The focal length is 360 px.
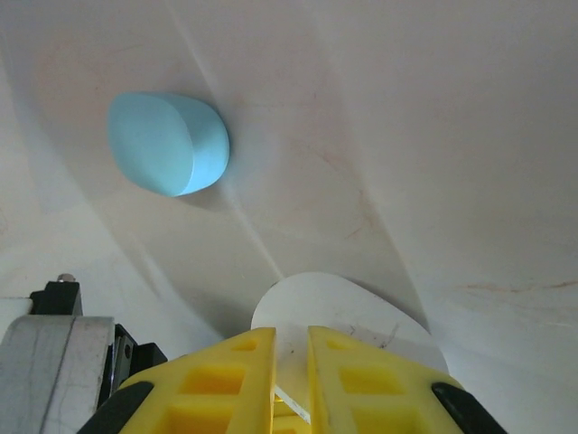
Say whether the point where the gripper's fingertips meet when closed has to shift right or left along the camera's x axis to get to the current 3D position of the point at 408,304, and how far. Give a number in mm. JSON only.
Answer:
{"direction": "right", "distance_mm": 41}

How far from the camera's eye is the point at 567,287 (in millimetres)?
96

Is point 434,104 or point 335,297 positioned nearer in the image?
point 434,104

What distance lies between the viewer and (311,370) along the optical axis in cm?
8.3

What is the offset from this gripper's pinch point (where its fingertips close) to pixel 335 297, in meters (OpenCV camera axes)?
(0.016, -0.006, 0.030)

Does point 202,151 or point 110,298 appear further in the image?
point 110,298

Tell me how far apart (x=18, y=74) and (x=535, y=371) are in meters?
0.337

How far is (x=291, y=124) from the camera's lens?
132mm

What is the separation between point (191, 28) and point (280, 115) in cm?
5.6

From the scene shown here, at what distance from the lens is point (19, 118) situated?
0.888 ft

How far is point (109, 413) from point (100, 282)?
241 millimetres

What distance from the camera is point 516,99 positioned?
0.298ft

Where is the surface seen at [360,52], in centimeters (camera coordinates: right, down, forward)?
(2.3, -5.1, 11.0)

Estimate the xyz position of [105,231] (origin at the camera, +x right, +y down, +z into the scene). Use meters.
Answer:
(-0.123, 0.009, 0.239)

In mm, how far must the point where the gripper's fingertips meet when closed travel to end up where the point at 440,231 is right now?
58

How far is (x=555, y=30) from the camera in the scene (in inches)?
3.27

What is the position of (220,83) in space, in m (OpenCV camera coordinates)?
(-0.027, -0.055, 0.146)

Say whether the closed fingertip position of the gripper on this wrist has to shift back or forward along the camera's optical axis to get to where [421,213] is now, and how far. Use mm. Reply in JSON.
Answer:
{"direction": "forward", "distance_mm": 19}

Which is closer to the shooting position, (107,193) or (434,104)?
(434,104)

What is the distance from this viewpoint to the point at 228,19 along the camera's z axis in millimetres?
135

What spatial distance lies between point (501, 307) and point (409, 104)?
68mm

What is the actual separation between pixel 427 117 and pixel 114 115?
0.126 meters

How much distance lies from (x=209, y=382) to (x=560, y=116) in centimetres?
10.3

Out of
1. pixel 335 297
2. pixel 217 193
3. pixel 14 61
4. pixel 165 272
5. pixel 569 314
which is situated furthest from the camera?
pixel 14 61

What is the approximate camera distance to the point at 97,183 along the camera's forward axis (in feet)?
0.745

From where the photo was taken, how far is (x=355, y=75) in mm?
113

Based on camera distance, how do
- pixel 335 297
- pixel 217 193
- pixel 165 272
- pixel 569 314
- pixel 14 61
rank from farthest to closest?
pixel 14 61, pixel 165 272, pixel 217 193, pixel 335 297, pixel 569 314
